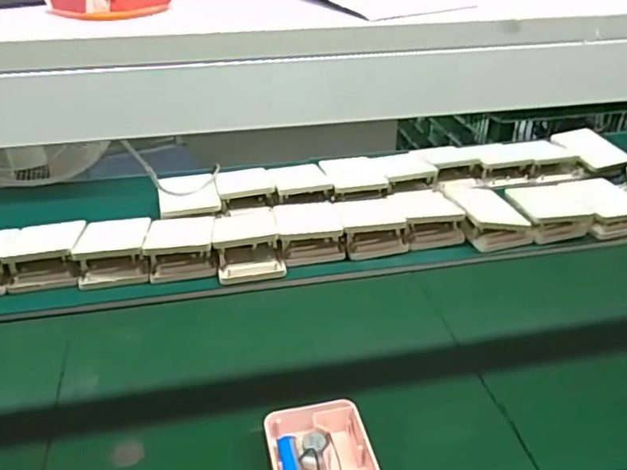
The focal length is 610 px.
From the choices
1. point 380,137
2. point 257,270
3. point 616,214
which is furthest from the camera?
point 380,137

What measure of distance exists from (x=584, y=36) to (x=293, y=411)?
0.45 m

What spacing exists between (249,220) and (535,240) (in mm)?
464

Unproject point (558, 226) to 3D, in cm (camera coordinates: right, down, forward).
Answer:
(40.1, -1.4, 99.8)

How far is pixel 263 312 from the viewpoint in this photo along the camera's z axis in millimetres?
878

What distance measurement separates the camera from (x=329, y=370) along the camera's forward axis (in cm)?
85.4

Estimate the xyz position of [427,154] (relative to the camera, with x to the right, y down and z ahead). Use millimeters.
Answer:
(226, -160, 1205)

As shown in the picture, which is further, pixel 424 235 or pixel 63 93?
pixel 63 93

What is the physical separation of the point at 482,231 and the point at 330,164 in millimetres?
350

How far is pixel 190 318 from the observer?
0.84 meters

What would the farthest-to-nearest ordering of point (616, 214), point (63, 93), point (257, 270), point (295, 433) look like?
point (63, 93) > point (616, 214) > point (257, 270) > point (295, 433)

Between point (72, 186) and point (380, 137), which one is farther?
point (380, 137)

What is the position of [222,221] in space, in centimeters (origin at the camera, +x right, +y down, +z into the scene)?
(-14.4, -2.1, 96.9)

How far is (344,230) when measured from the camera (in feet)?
3.11

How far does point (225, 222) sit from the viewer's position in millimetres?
963

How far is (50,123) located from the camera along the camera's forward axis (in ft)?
4.42

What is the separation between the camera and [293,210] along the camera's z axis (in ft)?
3.34

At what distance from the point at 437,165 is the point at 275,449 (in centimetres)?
69.8

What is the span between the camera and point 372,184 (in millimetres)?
1102

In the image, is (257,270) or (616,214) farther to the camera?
(616,214)

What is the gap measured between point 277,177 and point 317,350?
0.39 m

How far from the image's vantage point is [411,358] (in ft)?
2.77

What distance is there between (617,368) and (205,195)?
67.5cm
